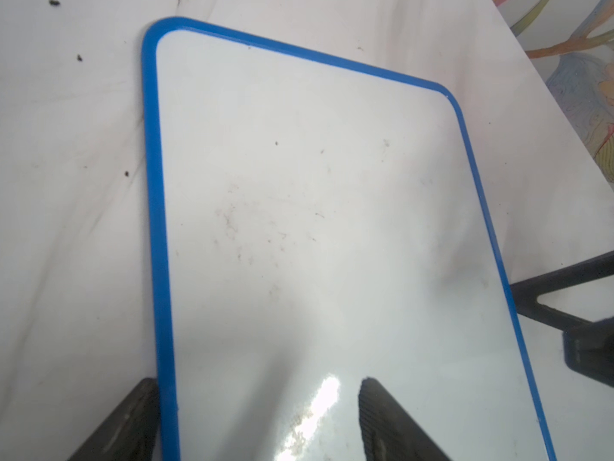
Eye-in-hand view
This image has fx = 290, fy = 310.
1. Estimate the camera's range to pixel <374, 350>.
About 5.5 inches.
2. Compared with pixel <528, 330>, is pixel <485, 136> farther from the camera?
yes
3. Depth check: is pixel <494, 203> in front of pixel <242, 140> from the camera's point of view?
no
4. What's the distance from my viewpoint to pixel <92, 331>?
The depth is 3.2 inches.
